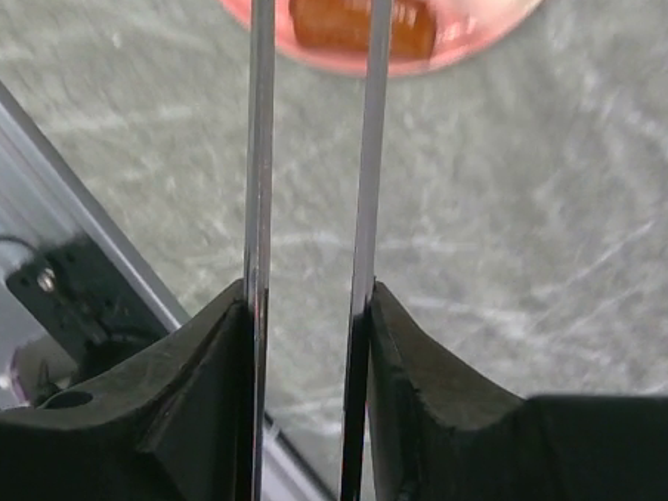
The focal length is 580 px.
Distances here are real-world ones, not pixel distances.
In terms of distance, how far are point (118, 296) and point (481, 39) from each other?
0.28 meters

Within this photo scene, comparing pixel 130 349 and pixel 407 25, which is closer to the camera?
pixel 407 25

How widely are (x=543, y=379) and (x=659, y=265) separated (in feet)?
0.37

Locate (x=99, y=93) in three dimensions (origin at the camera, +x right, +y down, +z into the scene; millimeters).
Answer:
(-134, -90, 327)

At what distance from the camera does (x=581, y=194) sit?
1.153ft

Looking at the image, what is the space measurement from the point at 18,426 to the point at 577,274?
38.4 centimetres

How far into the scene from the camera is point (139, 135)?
339 millimetres

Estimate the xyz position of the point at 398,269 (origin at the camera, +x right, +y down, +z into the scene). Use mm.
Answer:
(42, 12, 381)

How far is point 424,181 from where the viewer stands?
1.145ft

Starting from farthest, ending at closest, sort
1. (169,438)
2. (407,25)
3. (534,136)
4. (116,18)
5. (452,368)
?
(534,136) → (116,18) → (407,25) → (452,368) → (169,438)

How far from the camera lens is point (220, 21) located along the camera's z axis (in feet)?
1.00

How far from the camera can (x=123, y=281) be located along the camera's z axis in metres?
0.39

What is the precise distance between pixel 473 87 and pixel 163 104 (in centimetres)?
17.6

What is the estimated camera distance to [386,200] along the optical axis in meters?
0.35

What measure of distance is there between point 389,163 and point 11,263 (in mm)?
258

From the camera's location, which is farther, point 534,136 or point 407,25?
point 534,136

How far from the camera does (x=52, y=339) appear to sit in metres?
0.41

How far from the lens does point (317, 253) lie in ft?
1.24

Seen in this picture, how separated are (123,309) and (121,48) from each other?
0.17 m

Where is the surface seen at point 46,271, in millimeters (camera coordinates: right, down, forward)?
(-189, 14, 379)

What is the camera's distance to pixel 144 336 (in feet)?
1.29

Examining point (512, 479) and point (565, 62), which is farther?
point (565, 62)

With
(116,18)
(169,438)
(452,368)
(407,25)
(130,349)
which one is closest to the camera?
(169,438)
